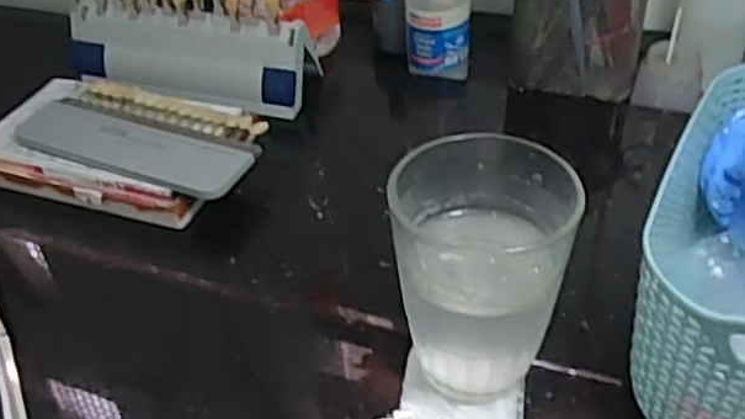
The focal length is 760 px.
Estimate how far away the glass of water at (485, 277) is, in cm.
30.3
